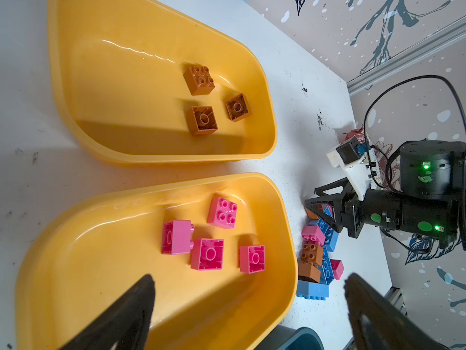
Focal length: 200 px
With y measured upward from the image's bottom edge, which of the small brown lego at column 199, row 79 or the pink lego at column 251, row 253 comes first when sorting by y ascending? Answer: the pink lego
If you pan a magnifier upward starting at the photo's bottom edge, which of the small brown lego at column 199, row 79 or the studded pink cube at column 222, row 215 does it pass over first? Answer: the studded pink cube
